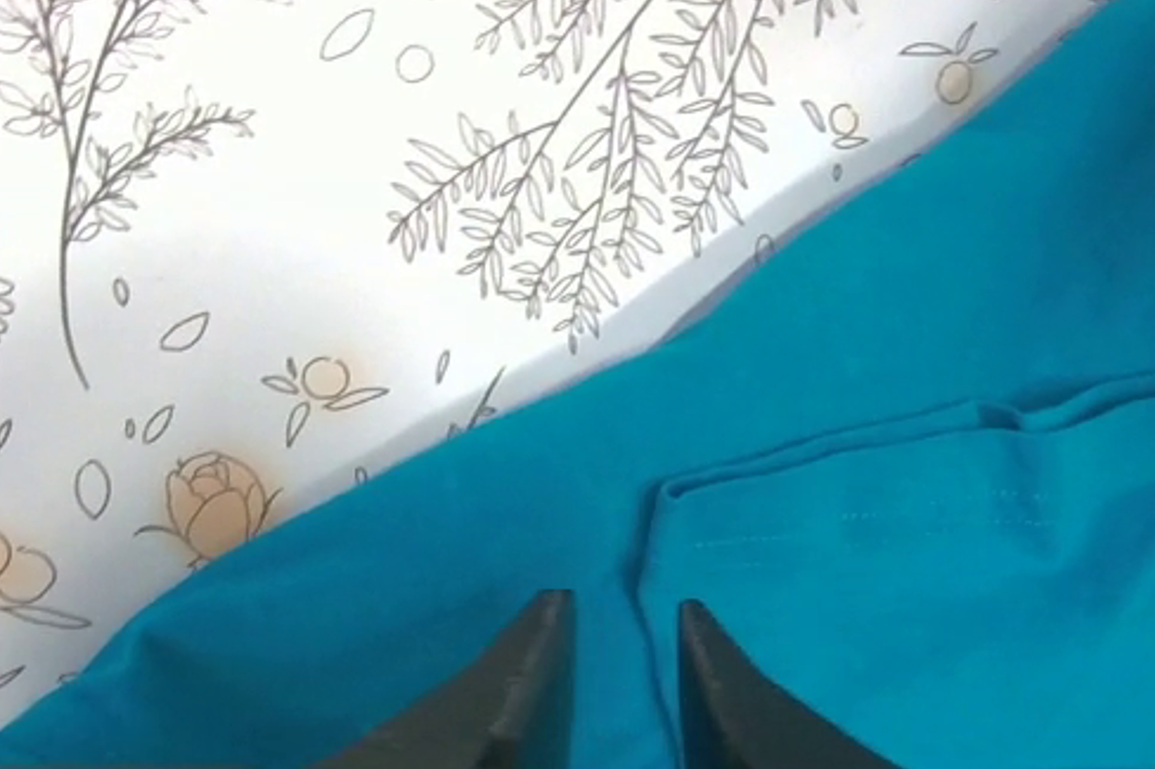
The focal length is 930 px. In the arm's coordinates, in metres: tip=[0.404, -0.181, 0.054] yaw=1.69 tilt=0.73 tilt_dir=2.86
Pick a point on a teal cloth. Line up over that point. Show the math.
Teal cloth: pixel (985, 464)
Going straight down, the gripper lands at: (573, 569)
Gap right in the image ≈ 0.088 m
Gap up in the image ≈ 0.016 m
Image right, in the arm's axes = (cos(yaw), sin(yaw)) = (cos(1.69), sin(1.69)) = (-0.119, 0.993)
Image up, in the arm's axes = (-sin(yaw), cos(yaw)) = (-0.993, -0.119)
Move = gap right × image right + gap up × image up = 0.088 × (-0.119, 0.993) + 0.016 × (-0.993, -0.119) = (-0.026, 0.085) m
New position = tip + move = (0.404, -0.181) + (-0.026, 0.085) = (0.378, -0.096) m
Length of the move = √((-0.026)² + 0.085²) = 0.089 m
Lined up to begin with (within 0.02 m)? 0.089 ≥ 0.02, so no
